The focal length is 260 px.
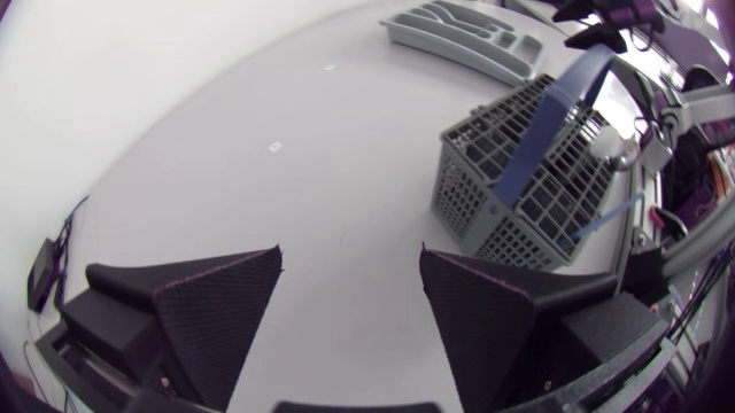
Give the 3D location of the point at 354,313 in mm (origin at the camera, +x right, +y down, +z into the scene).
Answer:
(-3, 130, 245)

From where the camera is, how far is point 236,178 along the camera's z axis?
0.366 meters

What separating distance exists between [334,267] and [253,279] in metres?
0.203

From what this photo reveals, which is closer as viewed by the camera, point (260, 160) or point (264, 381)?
point (264, 381)

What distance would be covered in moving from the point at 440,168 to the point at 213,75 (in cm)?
63.7

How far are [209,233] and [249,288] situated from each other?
0.962 feet

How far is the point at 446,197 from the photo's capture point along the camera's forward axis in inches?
9.85

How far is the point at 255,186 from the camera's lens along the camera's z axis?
352 mm

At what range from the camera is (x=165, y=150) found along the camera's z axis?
0.437m

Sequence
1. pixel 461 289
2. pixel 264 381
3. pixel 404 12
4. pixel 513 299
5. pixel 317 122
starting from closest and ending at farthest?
pixel 513 299 → pixel 461 289 → pixel 264 381 → pixel 317 122 → pixel 404 12

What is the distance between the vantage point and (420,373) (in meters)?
0.202

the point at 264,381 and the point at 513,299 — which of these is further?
the point at 264,381

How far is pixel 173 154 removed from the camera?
16.77 inches

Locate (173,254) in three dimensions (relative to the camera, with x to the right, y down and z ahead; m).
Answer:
(-0.267, 0.098, 0.303)

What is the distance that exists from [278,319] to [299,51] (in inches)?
23.31

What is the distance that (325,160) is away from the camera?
0.363 m

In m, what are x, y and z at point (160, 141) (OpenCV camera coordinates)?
(-0.445, -0.103, 0.461)

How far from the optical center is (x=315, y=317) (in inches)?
9.70

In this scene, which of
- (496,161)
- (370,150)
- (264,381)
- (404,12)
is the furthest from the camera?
(404,12)

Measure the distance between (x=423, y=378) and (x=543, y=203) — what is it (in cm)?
19.4

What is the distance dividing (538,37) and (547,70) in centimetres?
24.7

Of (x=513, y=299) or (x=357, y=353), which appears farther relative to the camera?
(x=357, y=353)

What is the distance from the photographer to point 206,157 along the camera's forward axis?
403 mm
